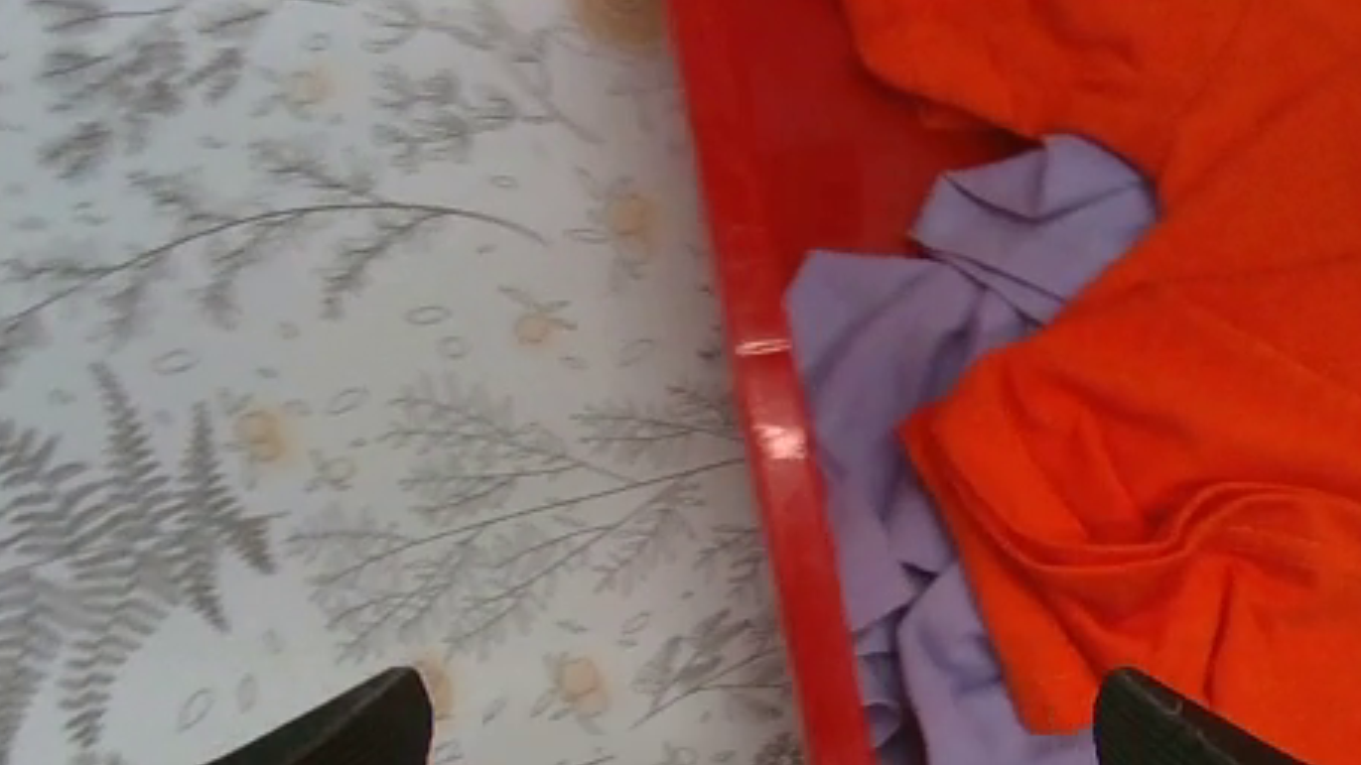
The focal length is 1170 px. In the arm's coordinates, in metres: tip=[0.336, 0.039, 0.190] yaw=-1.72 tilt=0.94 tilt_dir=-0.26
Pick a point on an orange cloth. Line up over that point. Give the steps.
Orange cloth: at (1341, 465)
Spot straight below the gripper: (673, 649)
Error right in the image ~ 0.151 m
Error up in the image ~ 0.045 m
Image right, in the arm's axes = (cos(yaw), sin(yaw)) = (cos(-1.72), sin(-1.72)) = (-0.149, -0.989)
Image up, in the arm's axes = (-sin(yaw), cos(yaw)) = (0.989, -0.149)
Move = error right * image right + error up * image up = 0.151 * (-0.149, -0.989) + 0.045 * (0.989, -0.149) = (0.022, -0.156) m
Goal = tip + move = (0.336, 0.039) + (0.022, -0.156) = (0.358, -0.117) m
Distance to move = sqrt(0.022**2 + (-0.156)**2) = 0.158 m
Lined up before the move (within 0.02 m)? 0.158 >= 0.02, so no
